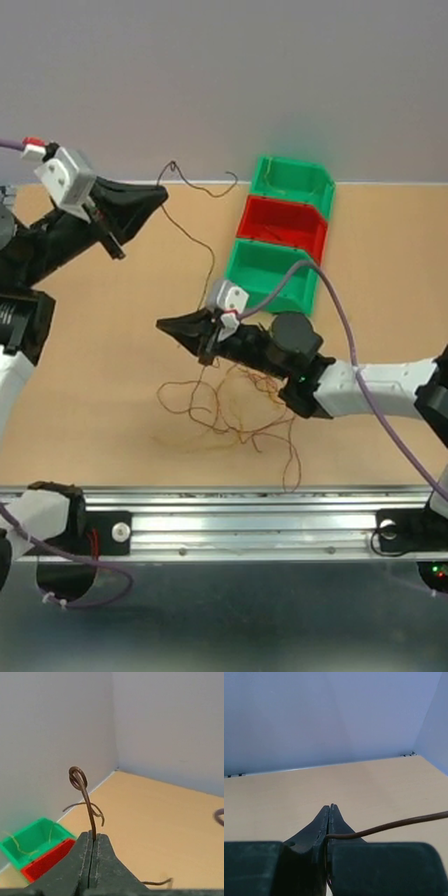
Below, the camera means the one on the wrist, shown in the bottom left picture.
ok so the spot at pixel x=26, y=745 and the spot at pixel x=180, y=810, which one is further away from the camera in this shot The spot at pixel x=180, y=810.
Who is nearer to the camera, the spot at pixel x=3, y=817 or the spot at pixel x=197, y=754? The spot at pixel x=3, y=817.
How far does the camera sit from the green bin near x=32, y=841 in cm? 74.7 cm.
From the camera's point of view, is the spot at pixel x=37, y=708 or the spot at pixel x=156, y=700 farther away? The spot at pixel x=156, y=700.
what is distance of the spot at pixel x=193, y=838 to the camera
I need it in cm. 74.6 cm.
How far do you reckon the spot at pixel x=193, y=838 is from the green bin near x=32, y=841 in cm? 43.7 cm.
